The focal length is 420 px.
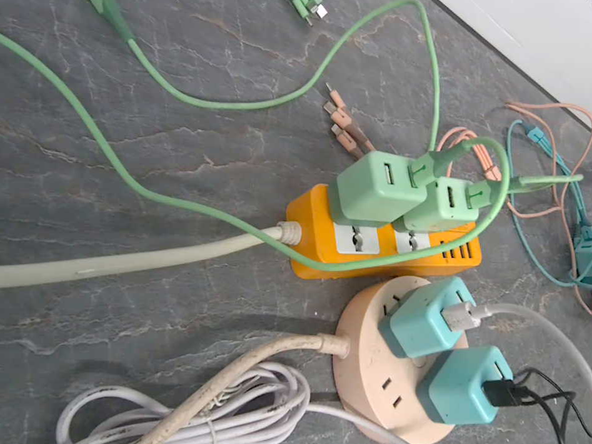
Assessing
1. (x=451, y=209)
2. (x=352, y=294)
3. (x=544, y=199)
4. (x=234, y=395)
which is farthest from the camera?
(x=544, y=199)

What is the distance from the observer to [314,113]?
31.4cm

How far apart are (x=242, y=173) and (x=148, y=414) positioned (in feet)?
0.433

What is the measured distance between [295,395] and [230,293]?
0.063m

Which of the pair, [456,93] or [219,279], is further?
[456,93]

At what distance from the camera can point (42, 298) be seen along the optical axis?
207mm

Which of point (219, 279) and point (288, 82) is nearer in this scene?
point (219, 279)

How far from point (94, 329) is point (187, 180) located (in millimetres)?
84

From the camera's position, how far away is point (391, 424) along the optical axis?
23.4 centimetres

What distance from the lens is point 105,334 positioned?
213 millimetres

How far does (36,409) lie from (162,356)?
0.049m

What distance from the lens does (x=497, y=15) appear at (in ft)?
1.643

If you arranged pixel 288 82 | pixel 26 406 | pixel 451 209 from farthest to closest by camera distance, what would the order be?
pixel 288 82 > pixel 451 209 > pixel 26 406

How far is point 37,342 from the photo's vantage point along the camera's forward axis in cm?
20.1

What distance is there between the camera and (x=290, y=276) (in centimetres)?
26.6

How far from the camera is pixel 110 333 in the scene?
0.701 ft

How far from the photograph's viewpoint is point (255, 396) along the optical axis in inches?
8.57

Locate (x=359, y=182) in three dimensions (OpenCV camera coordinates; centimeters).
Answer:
(3.6, -2.0, 22.7)

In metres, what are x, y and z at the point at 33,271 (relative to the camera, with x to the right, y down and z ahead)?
(-0.101, 0.019, 0.193)

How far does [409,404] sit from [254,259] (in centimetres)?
12.5

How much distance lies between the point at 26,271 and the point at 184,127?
0.107 m

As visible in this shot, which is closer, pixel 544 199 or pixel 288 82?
pixel 288 82

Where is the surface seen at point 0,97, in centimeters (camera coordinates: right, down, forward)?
(-12.8, -5.2, 22.4)
